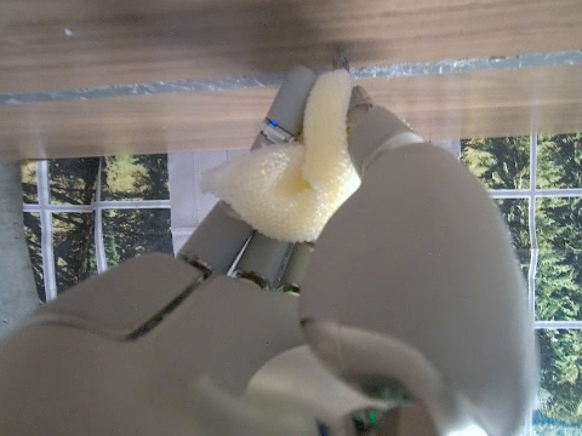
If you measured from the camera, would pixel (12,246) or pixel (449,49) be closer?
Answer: pixel (449,49)
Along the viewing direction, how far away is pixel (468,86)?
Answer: 7.7 inches
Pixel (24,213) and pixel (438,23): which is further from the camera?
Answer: pixel (24,213)
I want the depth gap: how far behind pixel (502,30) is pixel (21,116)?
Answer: 6.4 inches
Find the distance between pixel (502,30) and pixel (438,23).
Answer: 1.4 inches
